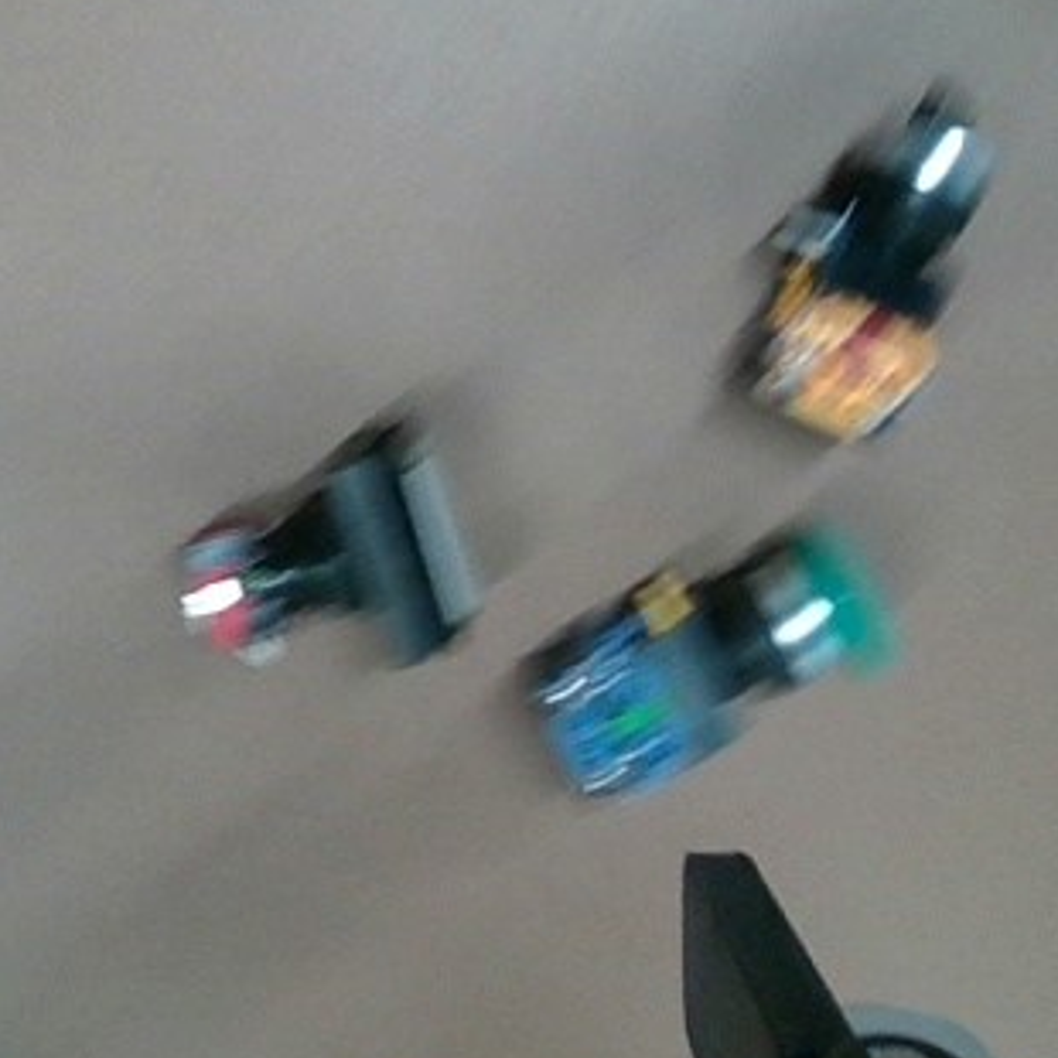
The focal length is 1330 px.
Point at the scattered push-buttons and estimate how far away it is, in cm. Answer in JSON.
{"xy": [329, 544], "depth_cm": 30.0}
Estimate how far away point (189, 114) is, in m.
0.31
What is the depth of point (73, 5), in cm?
30.3
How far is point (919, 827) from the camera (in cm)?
34.2
